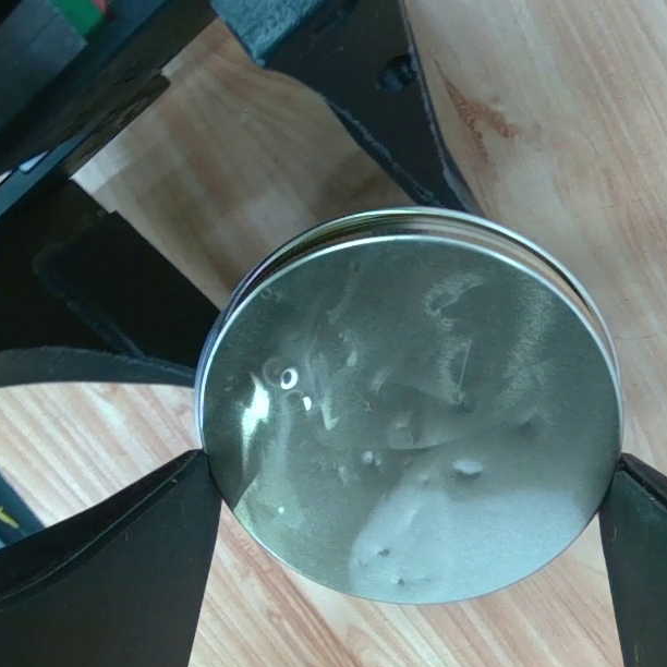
Q1. What distance is the round metal lid from the camera at?
A1. The camera is 131 mm from the round metal lid.

Q2. Please work out how wide the round metal lid is.
A2. Somewhere near 80 mm.

